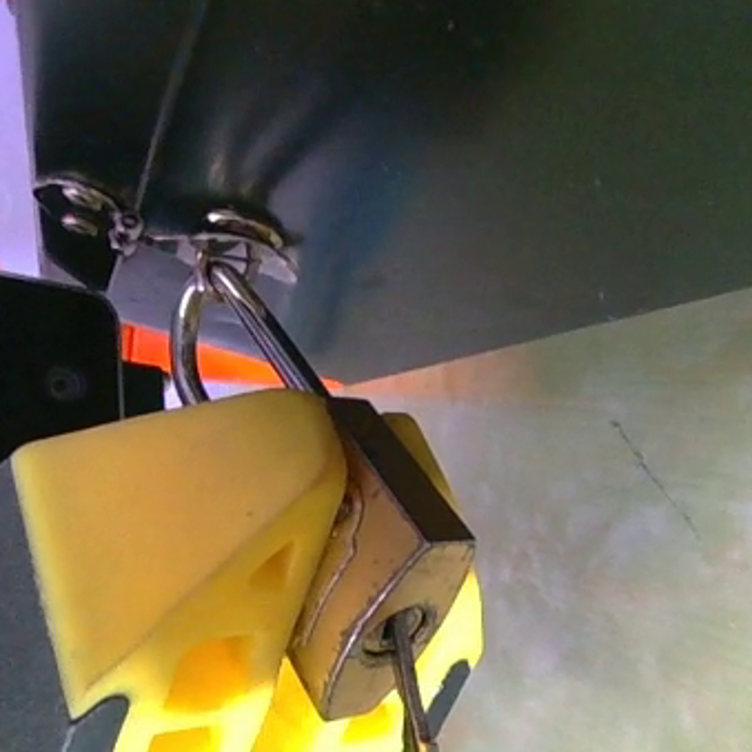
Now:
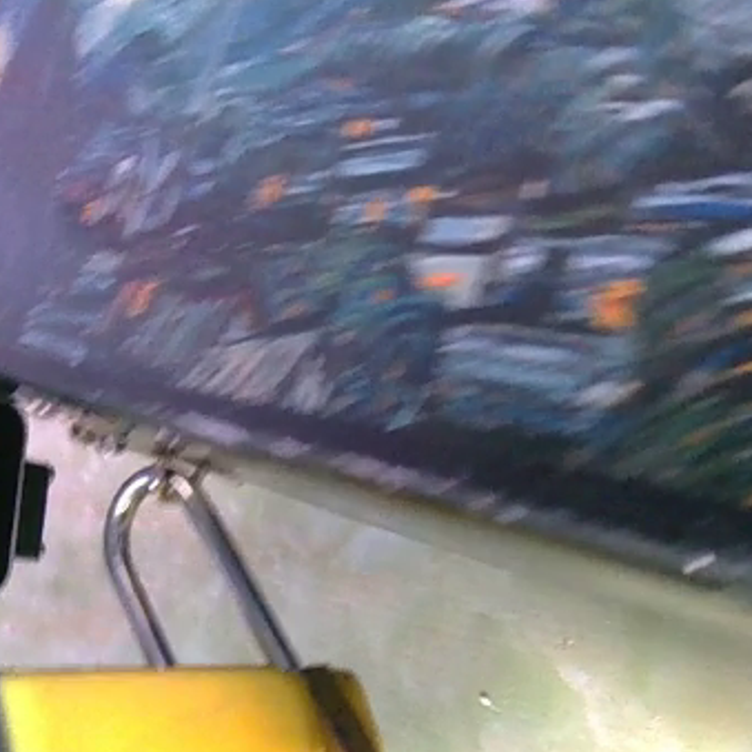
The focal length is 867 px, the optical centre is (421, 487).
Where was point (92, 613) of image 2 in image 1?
hidden
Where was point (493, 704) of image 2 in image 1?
out of view
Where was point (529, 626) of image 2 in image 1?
out of view
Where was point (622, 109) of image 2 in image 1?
out of view
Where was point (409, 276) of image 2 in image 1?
moved
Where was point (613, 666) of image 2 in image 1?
out of view
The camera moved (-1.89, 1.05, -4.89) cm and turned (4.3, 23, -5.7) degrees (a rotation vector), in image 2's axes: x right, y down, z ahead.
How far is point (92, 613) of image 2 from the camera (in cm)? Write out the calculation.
Match in image 1: hidden, so can't triangulate
Estimated depth: about 34.2 cm
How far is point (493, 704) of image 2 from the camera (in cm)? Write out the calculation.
Match in image 1: out of view, so can't triangulate
Estimated depth: about 19.9 cm
